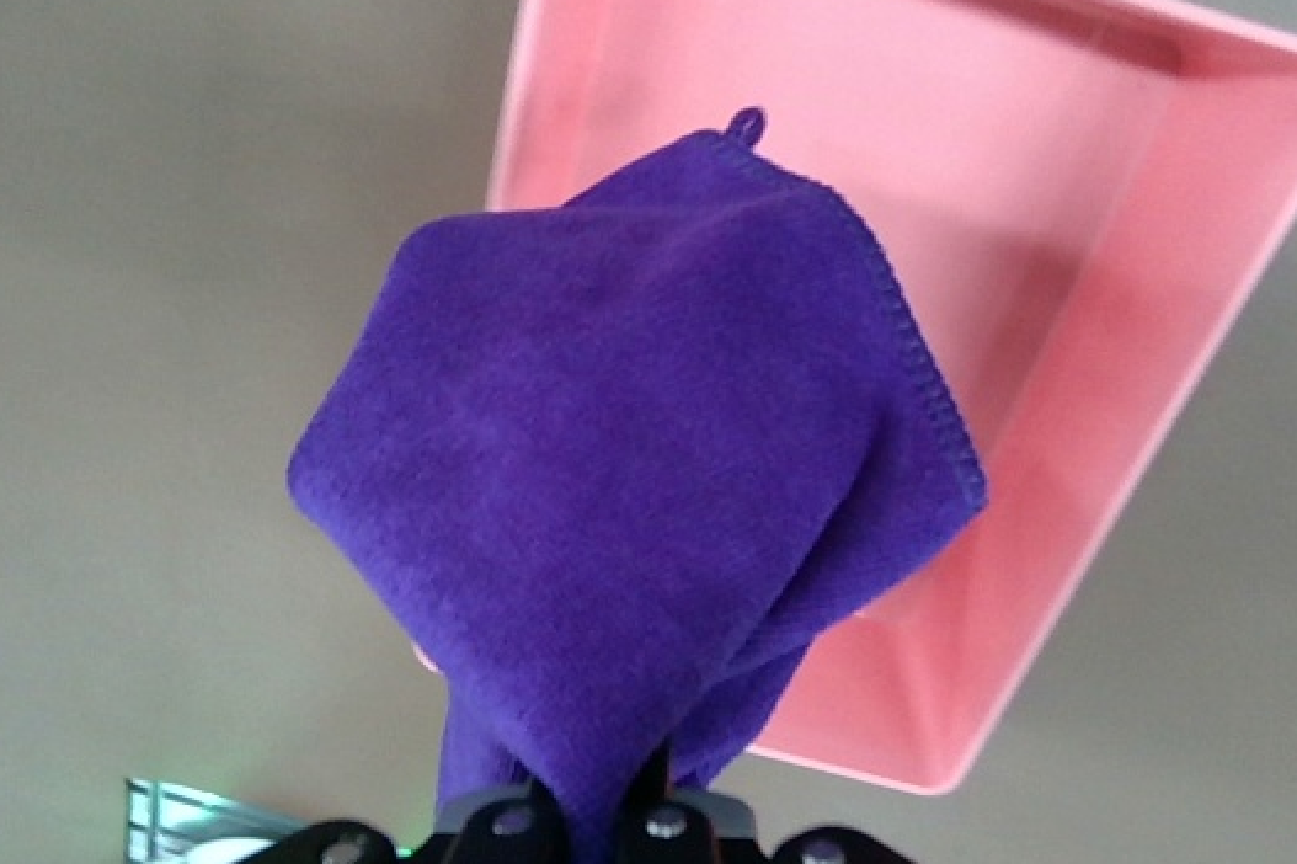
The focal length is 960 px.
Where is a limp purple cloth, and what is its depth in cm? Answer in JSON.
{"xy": [638, 427], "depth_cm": 14.6}
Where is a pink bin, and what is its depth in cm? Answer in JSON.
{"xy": [1081, 156], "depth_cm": 37.8}
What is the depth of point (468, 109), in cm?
38.8
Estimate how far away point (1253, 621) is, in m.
0.48
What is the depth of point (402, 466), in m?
0.15
